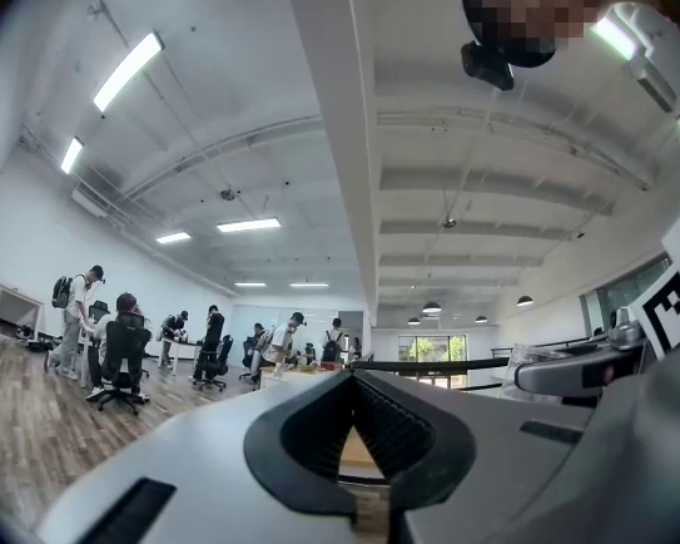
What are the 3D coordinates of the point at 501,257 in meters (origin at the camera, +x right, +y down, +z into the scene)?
(5.099, -0.512, 4.824)

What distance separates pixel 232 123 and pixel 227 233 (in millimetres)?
3555

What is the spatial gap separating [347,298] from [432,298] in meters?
3.22

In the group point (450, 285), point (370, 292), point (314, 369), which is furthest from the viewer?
point (450, 285)

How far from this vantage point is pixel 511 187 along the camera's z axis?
248.0 centimetres

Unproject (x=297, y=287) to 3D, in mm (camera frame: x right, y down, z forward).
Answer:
(-1550, 564, 6800)

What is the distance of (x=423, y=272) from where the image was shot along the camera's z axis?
5.91 meters

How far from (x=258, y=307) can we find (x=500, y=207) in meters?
7.72

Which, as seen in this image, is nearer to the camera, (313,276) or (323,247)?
(323,247)

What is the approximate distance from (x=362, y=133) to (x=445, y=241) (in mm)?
4440

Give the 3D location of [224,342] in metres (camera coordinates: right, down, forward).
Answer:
(-2.384, 1.427, 3.448)

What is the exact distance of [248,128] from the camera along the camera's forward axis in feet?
6.59

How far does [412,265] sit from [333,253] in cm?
239.9

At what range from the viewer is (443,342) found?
5.96 metres

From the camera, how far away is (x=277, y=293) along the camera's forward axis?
682.4 centimetres

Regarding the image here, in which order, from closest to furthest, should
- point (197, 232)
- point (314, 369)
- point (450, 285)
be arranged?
1. point (314, 369)
2. point (197, 232)
3. point (450, 285)

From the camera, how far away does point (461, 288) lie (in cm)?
637.2

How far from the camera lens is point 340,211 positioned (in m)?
3.90

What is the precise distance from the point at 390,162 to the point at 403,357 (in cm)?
597.6

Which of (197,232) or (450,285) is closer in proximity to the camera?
(197,232)

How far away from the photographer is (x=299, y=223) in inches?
172.22

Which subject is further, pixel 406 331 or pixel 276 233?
pixel 406 331

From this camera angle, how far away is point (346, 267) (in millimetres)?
6473
